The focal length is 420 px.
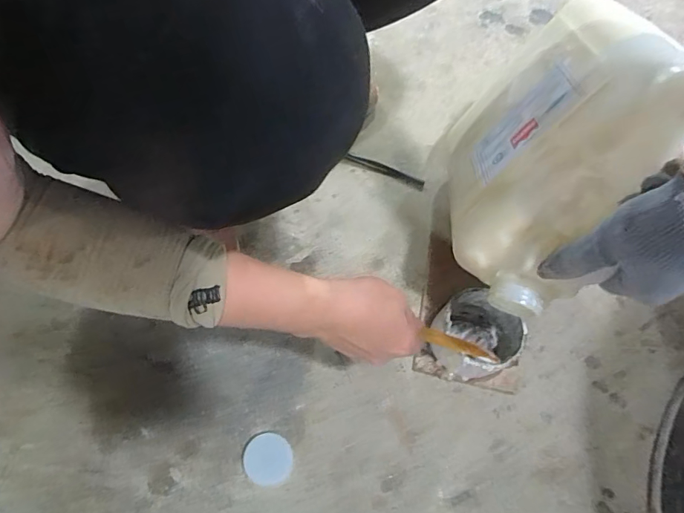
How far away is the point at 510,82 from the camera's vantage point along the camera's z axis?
1.473 ft

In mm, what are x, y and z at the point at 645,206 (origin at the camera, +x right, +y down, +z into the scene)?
(169, -27, 254)

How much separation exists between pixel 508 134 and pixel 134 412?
1.468 ft

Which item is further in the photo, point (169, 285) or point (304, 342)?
point (304, 342)

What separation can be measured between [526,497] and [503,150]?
1.086ft

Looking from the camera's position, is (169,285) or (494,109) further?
(494,109)

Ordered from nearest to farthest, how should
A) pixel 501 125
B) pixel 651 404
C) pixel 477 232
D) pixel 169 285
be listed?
1. pixel 169 285
2. pixel 477 232
3. pixel 501 125
4. pixel 651 404

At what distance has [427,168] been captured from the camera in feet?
1.93

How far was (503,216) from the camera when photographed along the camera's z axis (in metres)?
0.36

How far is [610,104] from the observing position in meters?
0.31

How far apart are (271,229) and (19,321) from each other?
0.30 m

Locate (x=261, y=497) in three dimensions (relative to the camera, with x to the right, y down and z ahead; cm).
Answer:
(-7.7, 22.8, 38.0)

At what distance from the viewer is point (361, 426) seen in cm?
42.2

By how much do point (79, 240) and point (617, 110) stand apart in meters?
0.35

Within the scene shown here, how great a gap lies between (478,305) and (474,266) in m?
0.11

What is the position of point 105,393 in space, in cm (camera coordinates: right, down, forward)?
(-24.5, 14.2, 40.9)

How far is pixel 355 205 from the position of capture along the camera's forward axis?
1.820ft

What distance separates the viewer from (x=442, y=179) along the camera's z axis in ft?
1.89

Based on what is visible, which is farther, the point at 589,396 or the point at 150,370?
the point at 589,396

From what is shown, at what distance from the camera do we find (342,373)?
443mm

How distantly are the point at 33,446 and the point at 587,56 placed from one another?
1.979ft

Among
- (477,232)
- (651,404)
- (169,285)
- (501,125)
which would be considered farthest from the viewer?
(651,404)

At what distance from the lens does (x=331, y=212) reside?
1.790ft
